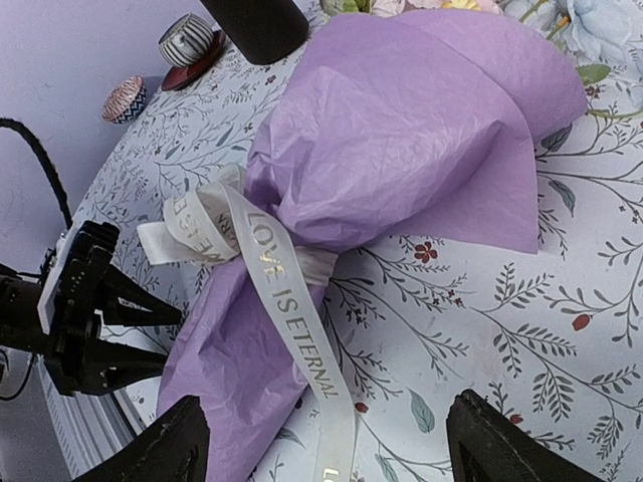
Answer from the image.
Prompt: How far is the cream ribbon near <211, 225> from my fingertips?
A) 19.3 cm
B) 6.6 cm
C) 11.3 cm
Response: C

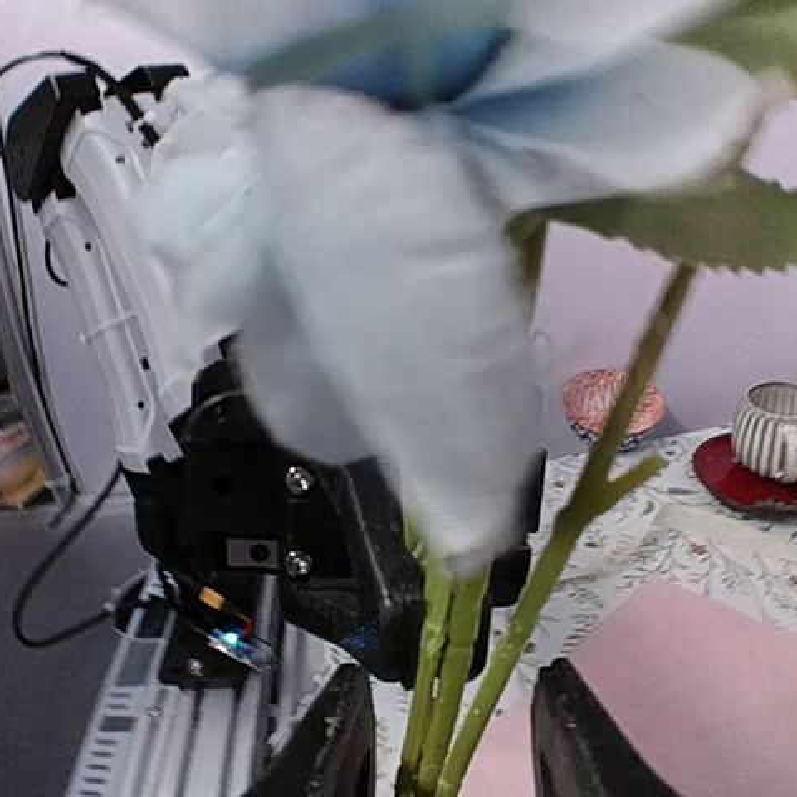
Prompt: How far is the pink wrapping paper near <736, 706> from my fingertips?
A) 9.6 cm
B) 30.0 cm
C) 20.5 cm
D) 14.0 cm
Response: B

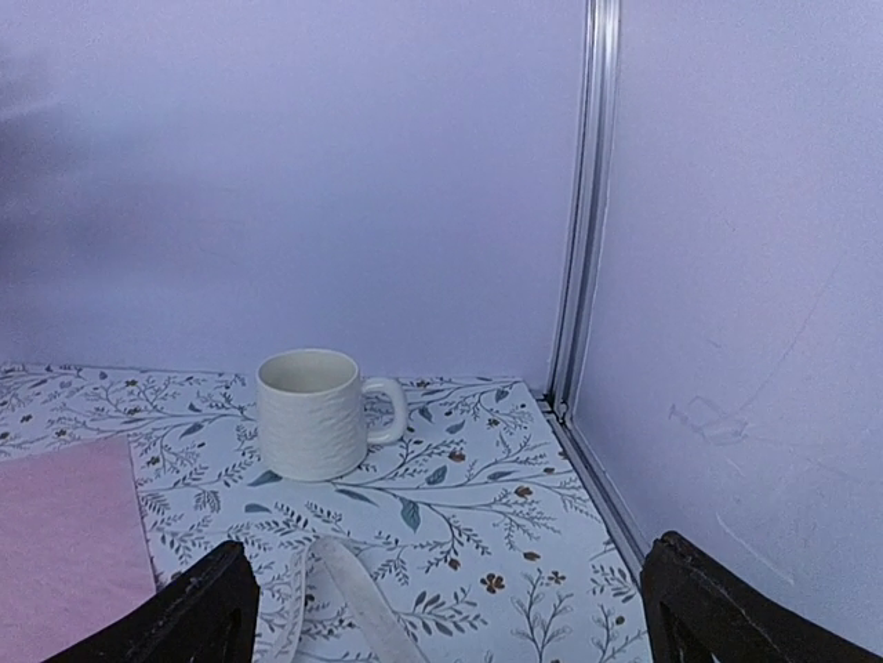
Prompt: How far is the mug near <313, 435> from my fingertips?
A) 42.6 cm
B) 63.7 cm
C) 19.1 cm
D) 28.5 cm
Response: D

